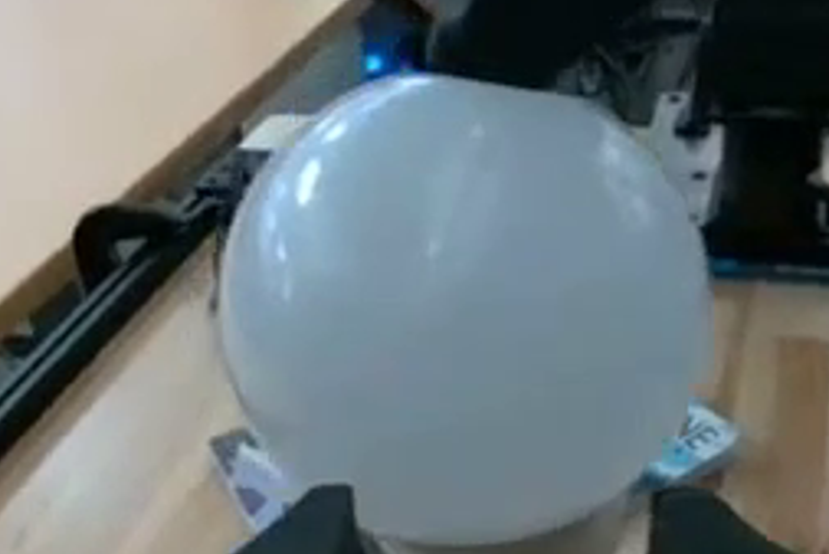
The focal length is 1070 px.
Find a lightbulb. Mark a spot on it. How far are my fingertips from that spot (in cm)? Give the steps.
Where the fingertips would meet: at (505, 538), depth ≈ 11.0 cm
Lightbulb: at (460, 290), depth ≈ 10.5 cm
Forward = object depth - fingertip depth = 10.5 - 11.0 = -0.5 cm
Right of the fingertips ≈ -0.5 cm
Down from the fingertips ≈ -2.5 cm
Total distance = sqrt(forward^2 + right^2 + down^2) = sqrt((-0.5)^2 + (-0.5)^2 + (-2.5)^2) = 2.6 cm
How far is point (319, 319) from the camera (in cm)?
10.7
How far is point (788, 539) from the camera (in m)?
0.45
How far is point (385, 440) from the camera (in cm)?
10.8
